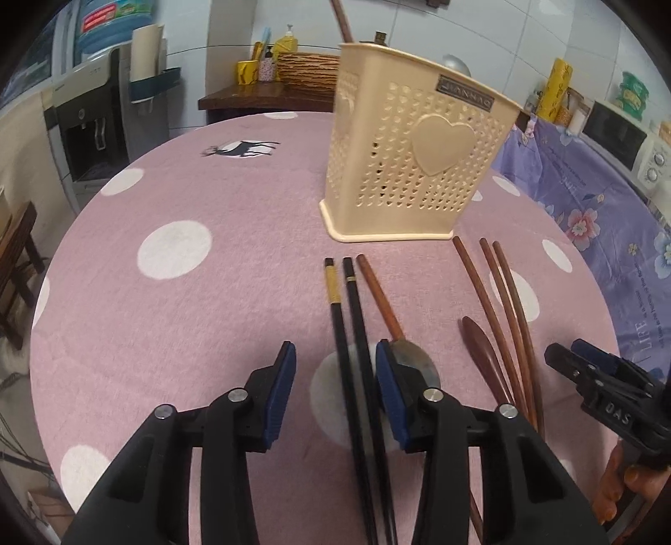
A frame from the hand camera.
Query: Between the table at x=176, y=319 and the holder at x=415, y=168, which is at greater depth?
Result: The holder
Query: camera to the surface at x=477, y=320 distance pls
Result: 188 millimeters
Query: How far is the surface at x=420, y=397 from me, looking through this camera?
Result: 73 millimeters
Query: Can you tell how far the black chopsticks at x=360, y=335 is from the camera?
Result: 160 millimeters
